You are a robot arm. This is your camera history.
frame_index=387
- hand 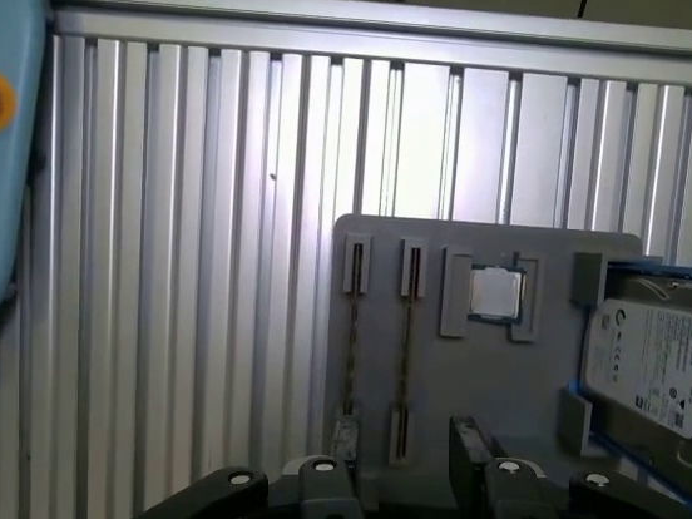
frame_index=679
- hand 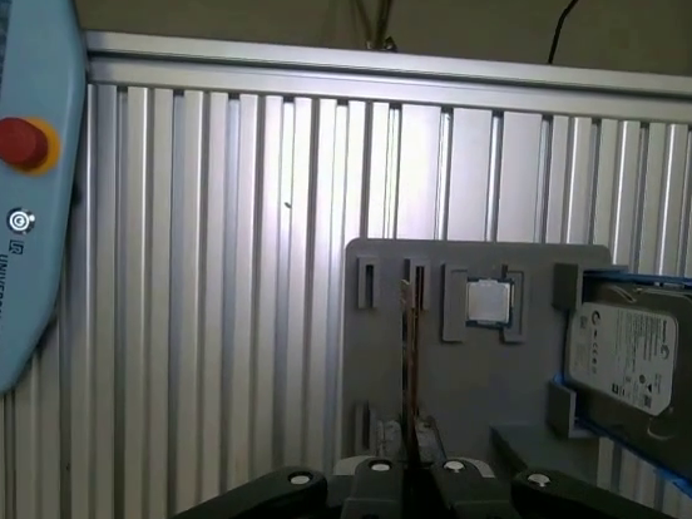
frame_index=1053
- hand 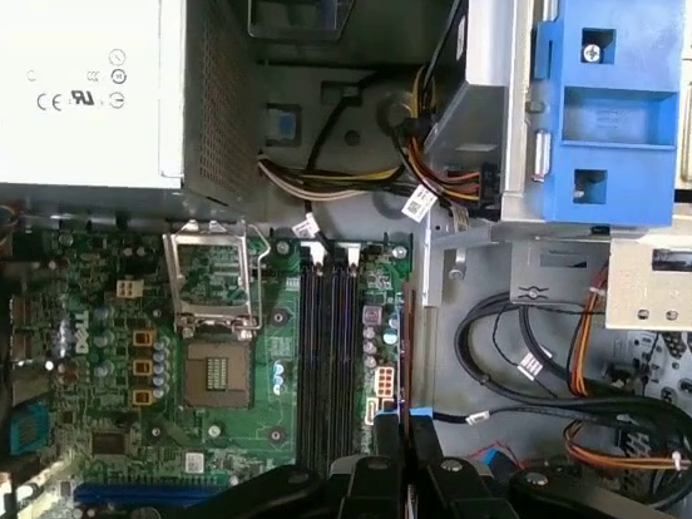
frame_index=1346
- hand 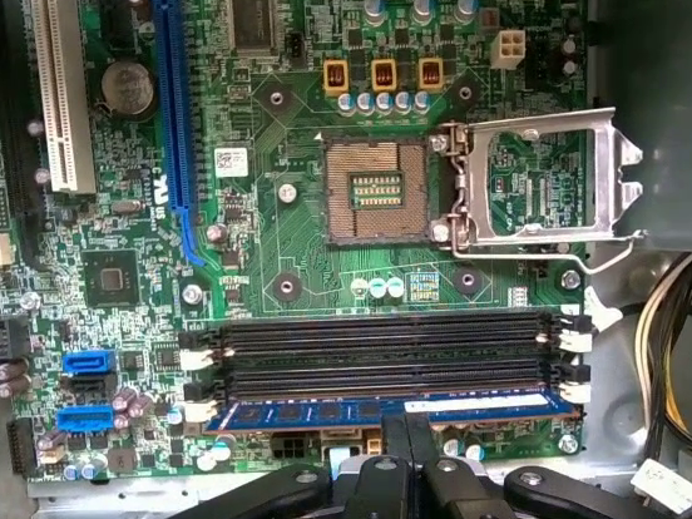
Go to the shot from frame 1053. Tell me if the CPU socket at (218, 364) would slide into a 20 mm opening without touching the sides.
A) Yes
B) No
B
